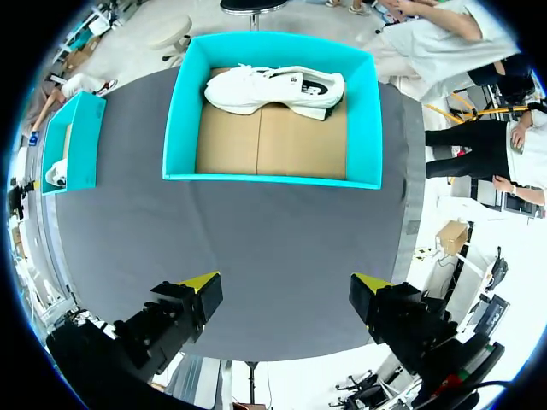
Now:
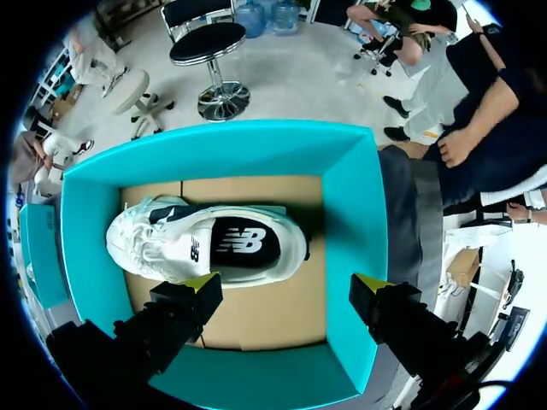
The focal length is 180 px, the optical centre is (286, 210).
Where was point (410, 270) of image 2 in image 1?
[400, 156]
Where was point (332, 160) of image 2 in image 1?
[353, 69]
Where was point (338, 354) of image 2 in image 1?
[357, 177]
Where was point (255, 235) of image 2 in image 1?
[314, 90]
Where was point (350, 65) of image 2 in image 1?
[370, 37]
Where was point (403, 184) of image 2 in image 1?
[394, 103]
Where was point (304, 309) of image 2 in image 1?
[332, 149]
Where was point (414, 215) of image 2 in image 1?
[402, 121]
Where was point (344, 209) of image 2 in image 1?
[358, 88]
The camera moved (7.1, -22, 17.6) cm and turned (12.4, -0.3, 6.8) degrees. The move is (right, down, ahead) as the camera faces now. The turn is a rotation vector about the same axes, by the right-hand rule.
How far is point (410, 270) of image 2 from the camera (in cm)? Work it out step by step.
Match in image 1: (400, 156)
Lens distortion: too large to triangulate
Estimated depth ≈ 28.2 cm
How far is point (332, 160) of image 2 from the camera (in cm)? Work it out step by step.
Match in image 1: (353, 69)
Lens distortion: too large to triangulate
Estimated depth ≈ 19.9 cm
